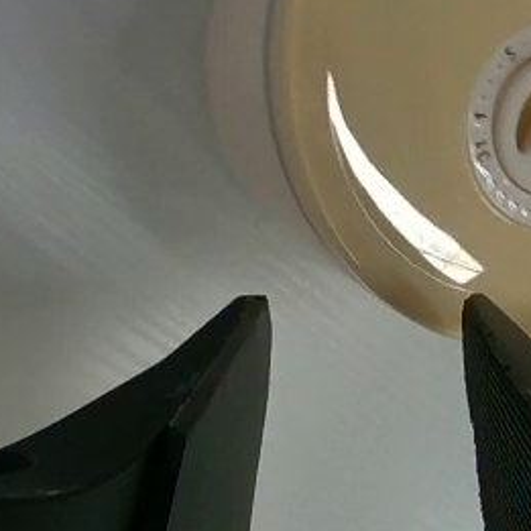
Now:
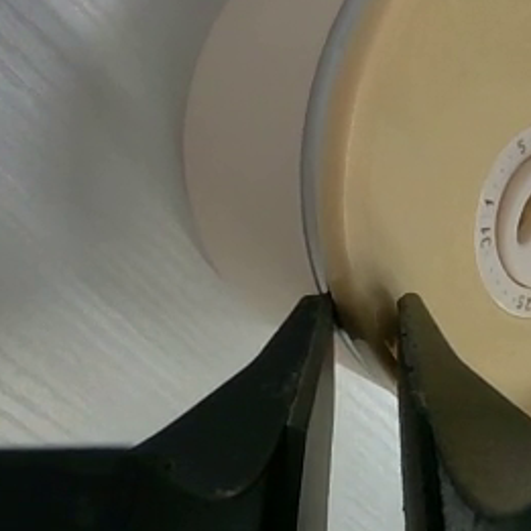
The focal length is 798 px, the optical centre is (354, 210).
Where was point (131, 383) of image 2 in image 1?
hidden
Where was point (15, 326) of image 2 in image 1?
[74, 285]
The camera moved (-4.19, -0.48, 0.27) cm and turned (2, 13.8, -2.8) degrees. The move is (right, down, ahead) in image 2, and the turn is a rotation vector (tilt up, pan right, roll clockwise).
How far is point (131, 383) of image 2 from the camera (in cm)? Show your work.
Match in image 1: hidden, so can't triangulate
Depth by eye ≈ 18.9 cm
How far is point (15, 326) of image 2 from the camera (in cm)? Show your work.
Match in image 1: (74, 285)
Lens distortion: small
Corrected for the turn = (74, 285) rotated by (-2, -13.8, 2.8) degrees = (-173, 304)
Parallax in x = -173 − 15 = -188 px
Pixels from centre = -173 − 354 = -527 px
Depth = (focal length × move right − pixels from centre × move ahead) ÷ parallax = (798 × (-4.19) − (-527) × 0.27) ÷ (-188) = (-3343.62 − (-142.29)) ÷ (-188) = -3201.33 ÷ (-188) = 17.0 cm
